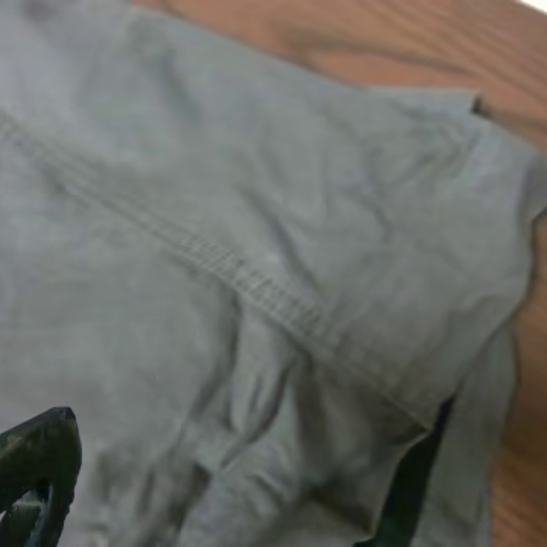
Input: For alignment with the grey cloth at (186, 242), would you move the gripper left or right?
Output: left
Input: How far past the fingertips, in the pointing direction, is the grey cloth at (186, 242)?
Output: about 14.5 centimeters
